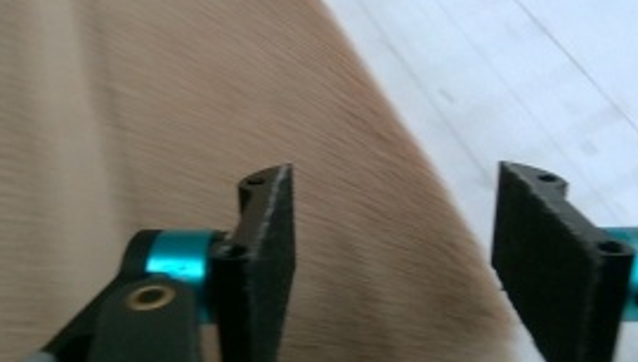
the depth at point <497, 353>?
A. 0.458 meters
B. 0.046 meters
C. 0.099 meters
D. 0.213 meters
C
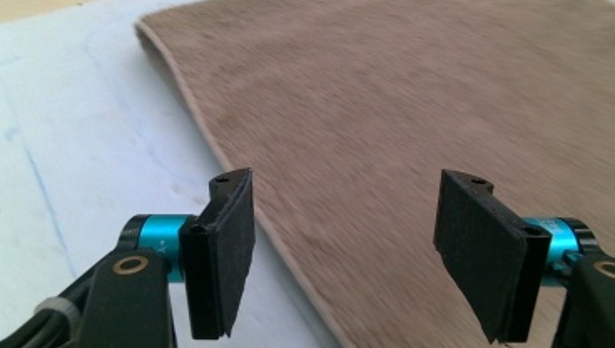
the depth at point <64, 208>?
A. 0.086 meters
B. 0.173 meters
B
